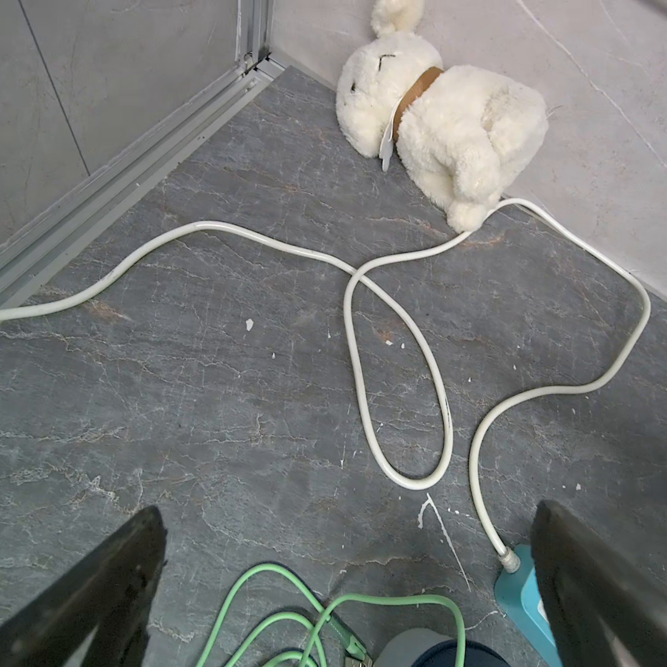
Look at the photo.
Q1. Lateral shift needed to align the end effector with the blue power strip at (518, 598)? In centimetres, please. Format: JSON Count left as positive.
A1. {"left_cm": -12.2}

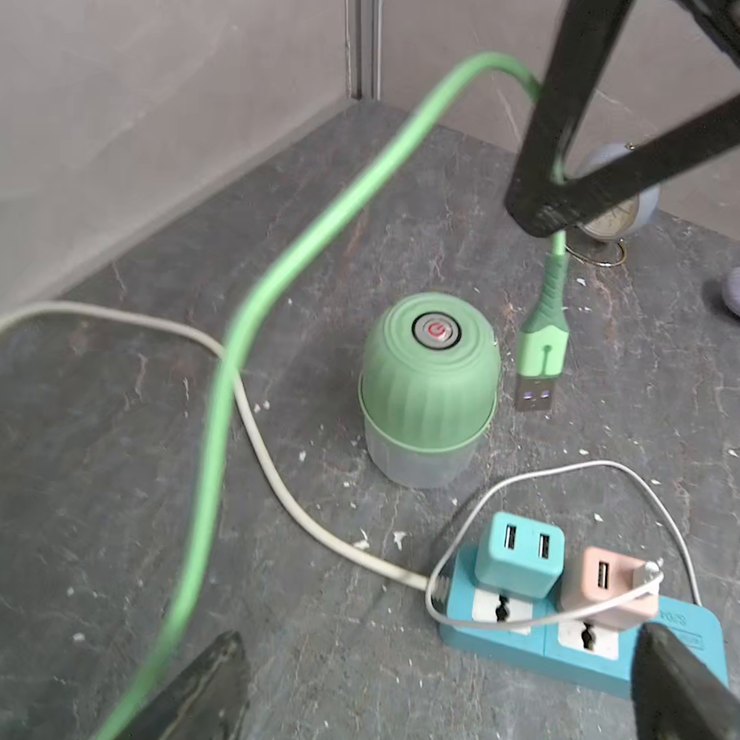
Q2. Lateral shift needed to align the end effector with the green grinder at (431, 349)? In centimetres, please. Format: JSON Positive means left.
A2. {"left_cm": 0.6}

